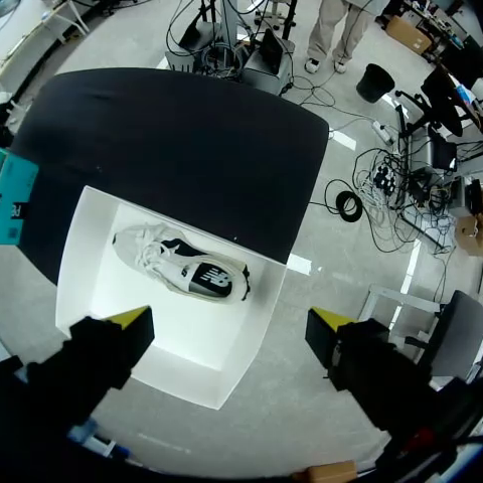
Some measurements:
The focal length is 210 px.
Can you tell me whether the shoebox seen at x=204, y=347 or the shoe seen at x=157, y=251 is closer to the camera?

The shoe is the nearer one.

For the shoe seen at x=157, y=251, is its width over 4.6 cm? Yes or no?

Yes

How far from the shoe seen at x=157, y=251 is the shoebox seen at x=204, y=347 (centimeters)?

Looks like 25.1 cm.

